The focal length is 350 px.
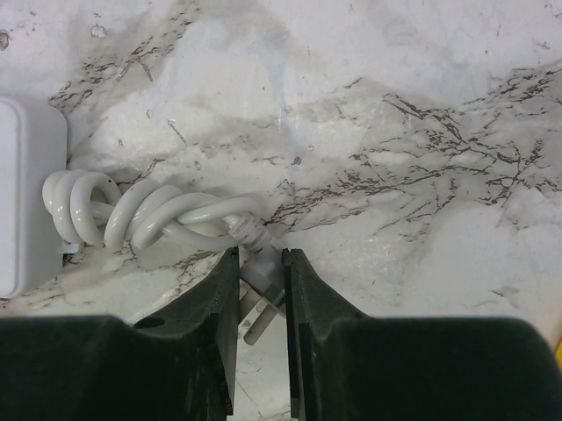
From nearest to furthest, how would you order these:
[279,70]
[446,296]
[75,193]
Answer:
[75,193] < [279,70] < [446,296]

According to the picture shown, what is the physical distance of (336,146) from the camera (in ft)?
0.520

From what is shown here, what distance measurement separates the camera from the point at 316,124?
0.514ft

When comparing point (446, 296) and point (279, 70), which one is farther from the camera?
point (446, 296)

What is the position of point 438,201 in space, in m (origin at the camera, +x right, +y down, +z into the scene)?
(0.074, -0.006, 0.165)

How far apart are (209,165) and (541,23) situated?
0.529ft

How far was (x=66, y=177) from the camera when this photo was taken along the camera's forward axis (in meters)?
0.136

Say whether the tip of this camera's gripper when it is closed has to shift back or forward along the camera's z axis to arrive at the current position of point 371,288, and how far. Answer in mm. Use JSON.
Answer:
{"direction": "forward", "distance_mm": 23}

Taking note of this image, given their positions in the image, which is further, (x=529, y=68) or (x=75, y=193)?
(x=529, y=68)

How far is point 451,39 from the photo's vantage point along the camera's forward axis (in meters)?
0.152

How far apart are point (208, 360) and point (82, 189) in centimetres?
9.3

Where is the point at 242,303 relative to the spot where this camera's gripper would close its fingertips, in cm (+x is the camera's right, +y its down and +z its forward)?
(-1.2, 2.0, -0.1)

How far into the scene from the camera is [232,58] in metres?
0.151

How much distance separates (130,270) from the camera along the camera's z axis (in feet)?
0.548

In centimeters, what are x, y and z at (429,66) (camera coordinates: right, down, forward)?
(6.6, -6.6, 15.3)

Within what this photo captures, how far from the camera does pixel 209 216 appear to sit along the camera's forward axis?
142mm

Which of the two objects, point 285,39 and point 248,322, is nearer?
point 285,39

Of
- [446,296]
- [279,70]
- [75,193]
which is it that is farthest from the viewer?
[446,296]

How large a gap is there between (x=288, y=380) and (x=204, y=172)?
0.380 ft

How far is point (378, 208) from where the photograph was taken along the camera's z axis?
0.540ft

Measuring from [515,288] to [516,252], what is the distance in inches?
0.78

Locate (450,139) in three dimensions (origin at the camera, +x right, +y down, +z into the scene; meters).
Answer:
(0.078, -0.034, 0.159)

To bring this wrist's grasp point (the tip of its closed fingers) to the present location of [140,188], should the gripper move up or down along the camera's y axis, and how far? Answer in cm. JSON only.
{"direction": "up", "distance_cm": 3.0}

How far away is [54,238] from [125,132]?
2.15 inches

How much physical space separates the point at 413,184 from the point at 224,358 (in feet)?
0.382

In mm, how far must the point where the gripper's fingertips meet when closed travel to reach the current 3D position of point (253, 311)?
37

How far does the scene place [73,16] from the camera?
0.478ft
